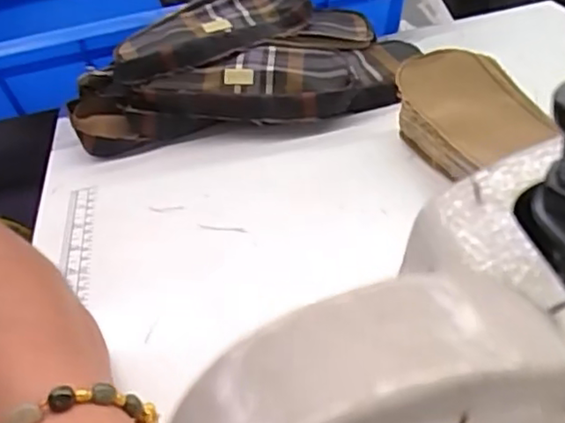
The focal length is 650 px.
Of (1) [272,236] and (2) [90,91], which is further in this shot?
(2) [90,91]

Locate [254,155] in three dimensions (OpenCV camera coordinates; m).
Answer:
(-0.023, -0.046, 0.522)

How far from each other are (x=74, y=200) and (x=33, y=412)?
268 millimetres

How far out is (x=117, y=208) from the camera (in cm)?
48.3

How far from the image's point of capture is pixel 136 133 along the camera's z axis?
54.4 cm

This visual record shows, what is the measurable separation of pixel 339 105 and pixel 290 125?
0.141 ft

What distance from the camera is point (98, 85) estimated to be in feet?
1.850

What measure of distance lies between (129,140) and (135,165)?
0.073ft

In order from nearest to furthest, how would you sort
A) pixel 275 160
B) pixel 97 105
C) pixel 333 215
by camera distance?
pixel 333 215 < pixel 275 160 < pixel 97 105

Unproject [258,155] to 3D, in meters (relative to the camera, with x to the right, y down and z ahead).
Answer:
(-0.020, -0.046, 0.522)

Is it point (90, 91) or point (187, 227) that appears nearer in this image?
point (187, 227)

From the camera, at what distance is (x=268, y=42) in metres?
0.550

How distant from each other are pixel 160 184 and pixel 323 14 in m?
0.237

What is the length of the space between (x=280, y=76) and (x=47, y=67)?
238 millimetres

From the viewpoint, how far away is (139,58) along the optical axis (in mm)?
533

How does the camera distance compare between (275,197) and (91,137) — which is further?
(91,137)

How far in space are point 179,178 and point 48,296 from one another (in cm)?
19.2

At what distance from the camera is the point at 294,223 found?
456 mm

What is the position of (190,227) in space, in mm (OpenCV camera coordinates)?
(-67, 11, 469)

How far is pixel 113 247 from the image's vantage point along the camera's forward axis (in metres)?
0.478

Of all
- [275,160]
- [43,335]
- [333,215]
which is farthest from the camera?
[275,160]

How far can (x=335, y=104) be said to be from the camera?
0.526 m

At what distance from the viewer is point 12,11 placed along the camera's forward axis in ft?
2.801
